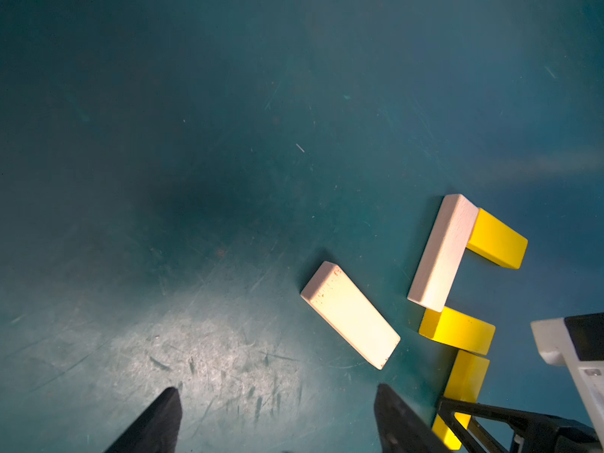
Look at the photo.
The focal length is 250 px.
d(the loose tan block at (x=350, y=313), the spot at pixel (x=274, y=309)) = 5.3 cm.
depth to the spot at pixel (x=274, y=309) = 16.0 cm.
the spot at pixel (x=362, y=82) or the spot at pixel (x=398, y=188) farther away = The spot at pixel (x=398, y=188).
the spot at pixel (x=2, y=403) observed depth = 10.1 cm.
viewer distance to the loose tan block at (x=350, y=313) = 17.5 cm.
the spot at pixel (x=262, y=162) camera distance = 14.5 cm.
